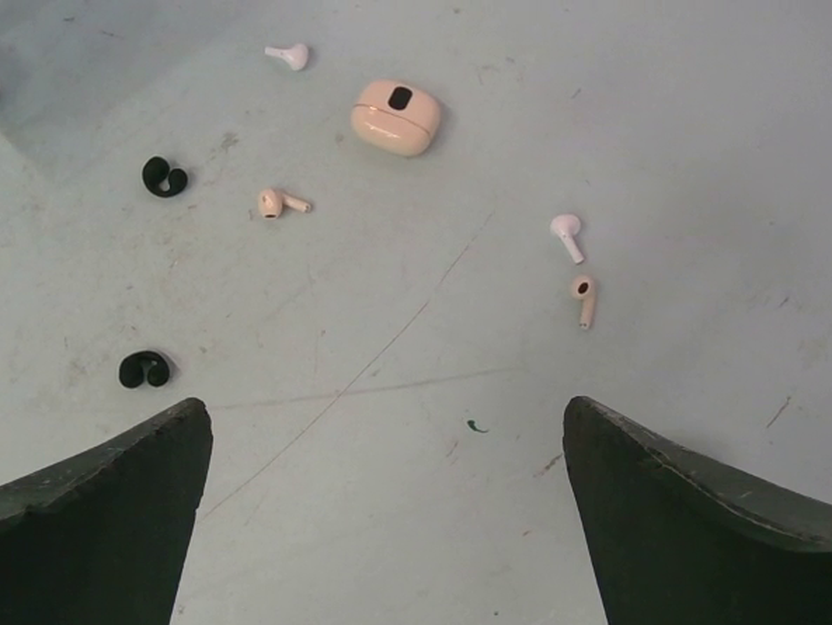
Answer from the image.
Q: After mirroring the image horizontally, which of the two has the larger x coordinate, the white earbud at (x=566, y=225) or the beige earbud at (x=275, y=200)?
A: the beige earbud
Q: If the camera had to face the beige earbud at (x=275, y=200) squarely, which way would it rotate, right or left?
A: left
Q: Which direction in the picture, right or left, would the white earbud at (x=566, y=225) travel if it were pushed directly away from the gripper?
A: right
